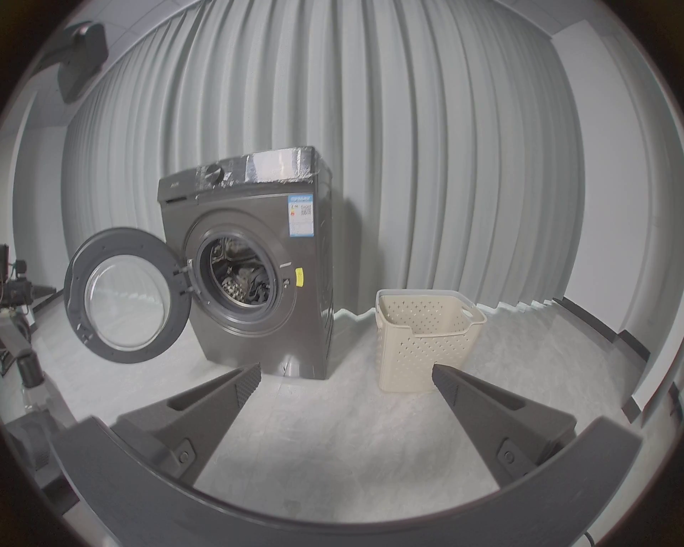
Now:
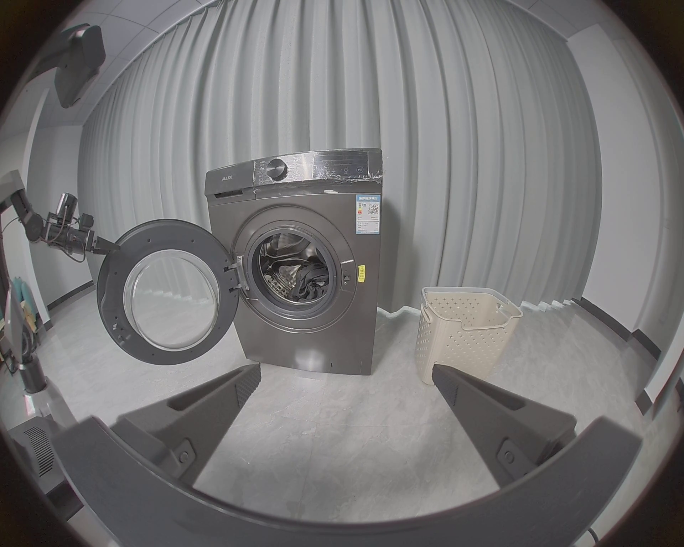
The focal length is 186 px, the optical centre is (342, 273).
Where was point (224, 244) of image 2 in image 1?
[173, 249]
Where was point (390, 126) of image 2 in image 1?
[353, 124]
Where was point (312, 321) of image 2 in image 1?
[260, 324]
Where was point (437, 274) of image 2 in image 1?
[405, 275]
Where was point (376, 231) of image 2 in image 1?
[310, 233]
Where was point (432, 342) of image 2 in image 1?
[383, 349]
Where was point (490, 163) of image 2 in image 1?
[460, 159]
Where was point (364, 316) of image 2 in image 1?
[309, 320]
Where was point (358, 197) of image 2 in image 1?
[290, 198]
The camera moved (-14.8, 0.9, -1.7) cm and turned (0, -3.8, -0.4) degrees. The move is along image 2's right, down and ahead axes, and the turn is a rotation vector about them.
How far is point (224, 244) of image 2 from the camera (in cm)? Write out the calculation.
Same point in image 1: (173, 249)
Lens distortion: too large to triangulate
Depth by eye ≈ 59.0 cm
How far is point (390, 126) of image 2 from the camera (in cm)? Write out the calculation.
Same point in image 1: (353, 124)
Lens distortion: too large to triangulate
Depth by eye ≈ 82.7 cm
